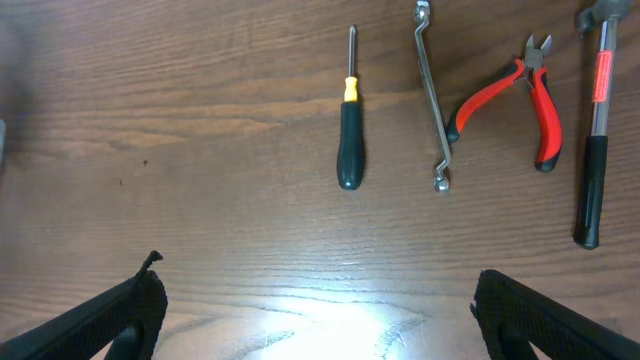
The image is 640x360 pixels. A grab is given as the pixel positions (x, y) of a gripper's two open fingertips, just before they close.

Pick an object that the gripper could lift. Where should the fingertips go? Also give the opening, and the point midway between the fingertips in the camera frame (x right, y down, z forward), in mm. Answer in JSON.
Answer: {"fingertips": [[330, 135], [376, 133]], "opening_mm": 41, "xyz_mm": [32, -39, 289]}

